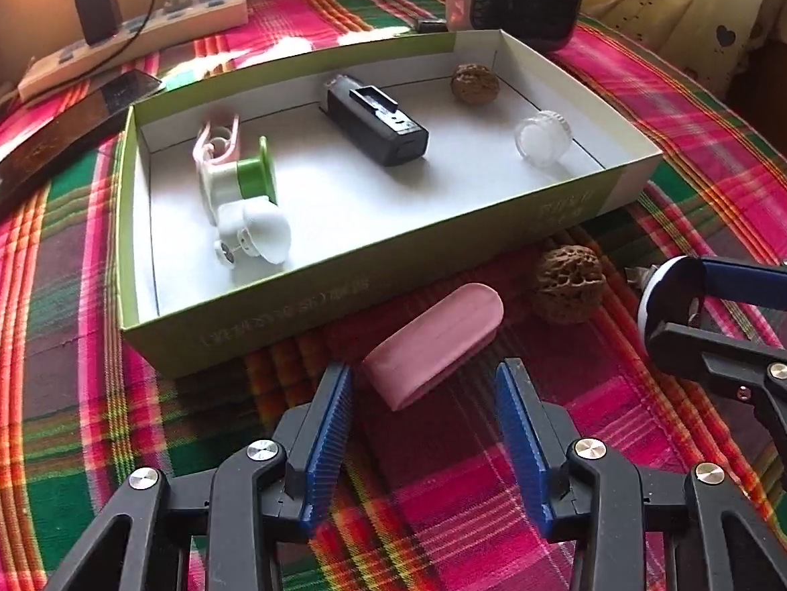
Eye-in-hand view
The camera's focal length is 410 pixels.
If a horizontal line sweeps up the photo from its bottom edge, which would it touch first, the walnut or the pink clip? the pink clip
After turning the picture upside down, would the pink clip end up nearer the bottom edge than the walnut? no
